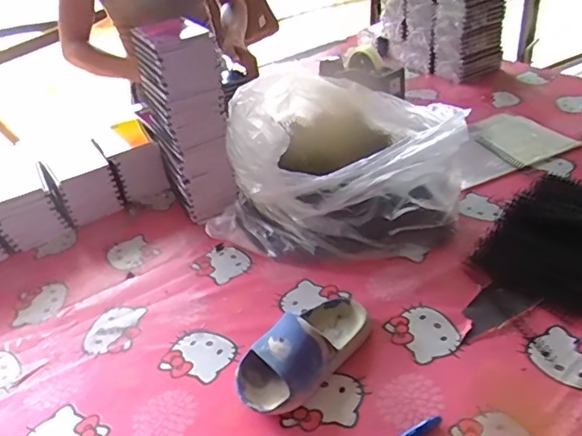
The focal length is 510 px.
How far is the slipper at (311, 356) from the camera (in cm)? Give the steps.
Edges: (246, 406), (353, 299)
Real size across the line of sight ≈ 16.8 cm
Size in pixels = sqrt((353 - 246)^2 + (406 - 299)^2) = 151 px
Distance = focal length * real size / size in pixels = 510 * 16.8 / 151 = 56.7 cm
